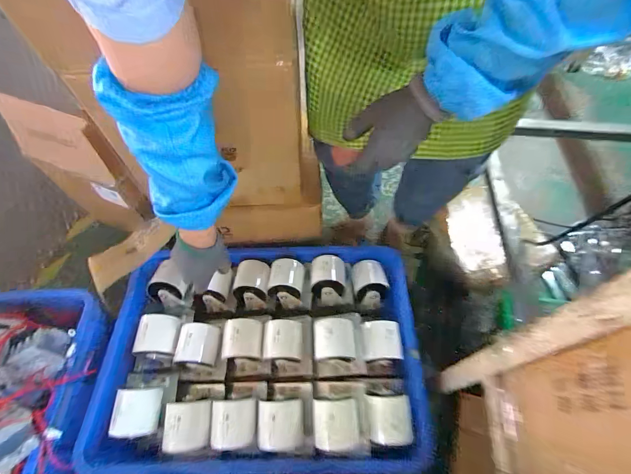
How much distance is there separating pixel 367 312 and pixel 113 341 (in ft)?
1.735

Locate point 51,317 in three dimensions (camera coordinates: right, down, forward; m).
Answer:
(-0.539, 0.164, 0.622)

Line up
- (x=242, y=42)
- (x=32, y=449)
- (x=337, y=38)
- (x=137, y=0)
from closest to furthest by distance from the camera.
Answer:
(x=137, y=0)
(x=242, y=42)
(x=337, y=38)
(x=32, y=449)

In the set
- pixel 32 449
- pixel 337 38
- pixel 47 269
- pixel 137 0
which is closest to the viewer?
pixel 137 0

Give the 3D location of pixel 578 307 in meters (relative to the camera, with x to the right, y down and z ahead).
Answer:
(0.231, 0.062, 0.268)

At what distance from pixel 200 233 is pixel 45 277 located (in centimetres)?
77.5

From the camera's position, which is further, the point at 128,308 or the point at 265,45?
the point at 128,308

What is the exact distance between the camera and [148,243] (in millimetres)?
653

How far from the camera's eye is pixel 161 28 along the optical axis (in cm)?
23.9

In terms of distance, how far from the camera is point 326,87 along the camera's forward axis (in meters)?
0.484

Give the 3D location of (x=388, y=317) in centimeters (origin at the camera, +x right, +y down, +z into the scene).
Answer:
(15.6, 17.2, 65.2)

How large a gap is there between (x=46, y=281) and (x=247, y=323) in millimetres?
725

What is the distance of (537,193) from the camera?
1134mm

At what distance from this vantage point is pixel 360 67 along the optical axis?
1.525 feet

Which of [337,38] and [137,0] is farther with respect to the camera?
[337,38]

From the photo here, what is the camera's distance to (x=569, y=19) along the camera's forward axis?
252 mm

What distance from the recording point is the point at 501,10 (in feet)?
0.927

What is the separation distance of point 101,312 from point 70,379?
0.460 ft

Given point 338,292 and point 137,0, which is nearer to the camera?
point 137,0

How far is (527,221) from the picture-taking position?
2.547ft

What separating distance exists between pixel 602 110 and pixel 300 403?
1892 mm

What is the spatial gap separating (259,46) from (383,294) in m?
0.525

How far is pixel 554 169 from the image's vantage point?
1.131 meters
